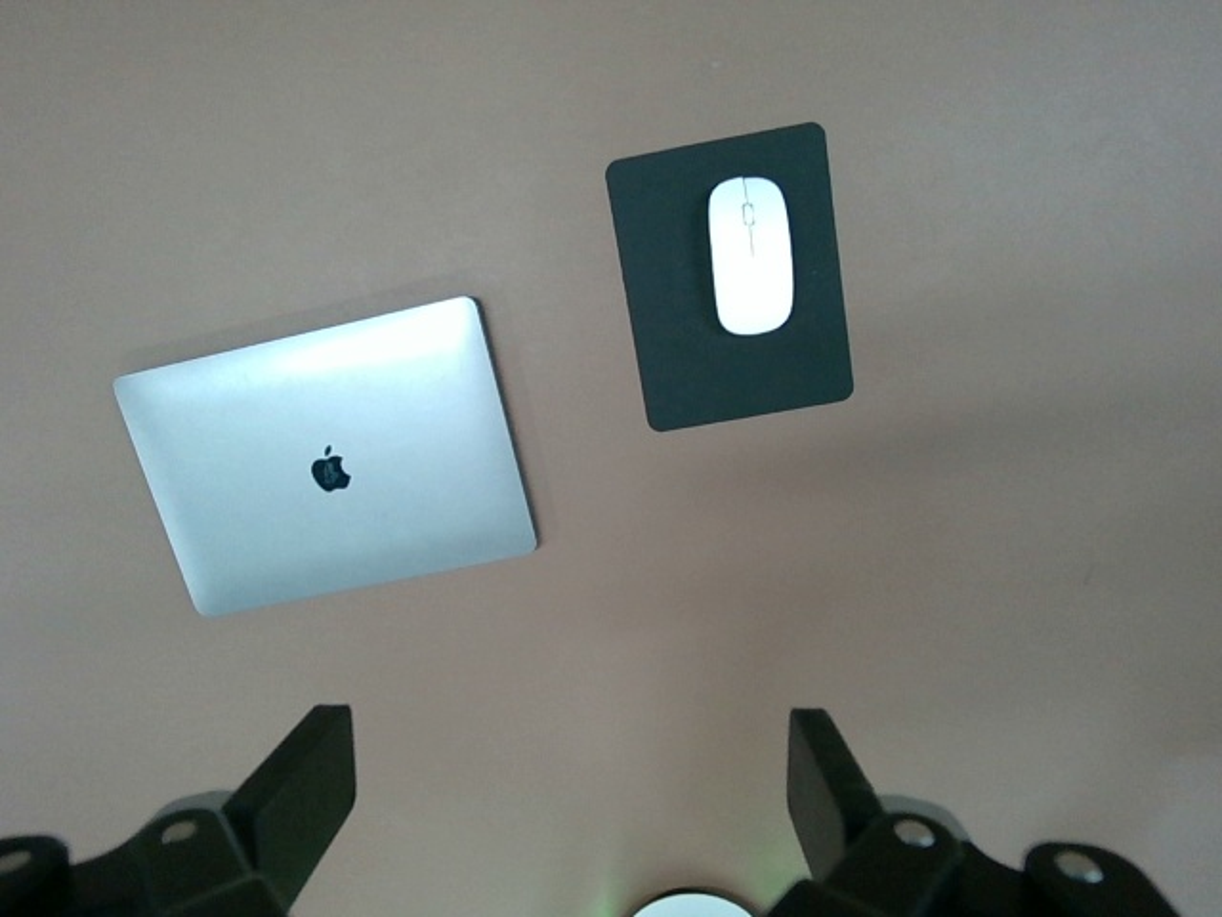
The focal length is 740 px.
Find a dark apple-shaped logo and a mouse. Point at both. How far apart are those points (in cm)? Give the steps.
Dark apple-shaped logo: pixel (329, 472), depth ≈ 60.3 cm
Mouse: pixel (749, 218), depth ≈ 53.6 cm
Gap across the image ≈ 37.9 cm
Depth gap = 60.3 − 53.6 = 6.7 cm
Straight-line distance = √(gap across the image² + depth gap²) = √(37.9² + 6.7²) = 38.5 cm
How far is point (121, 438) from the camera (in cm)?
61.0
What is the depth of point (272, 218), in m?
0.568
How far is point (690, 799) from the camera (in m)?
0.677
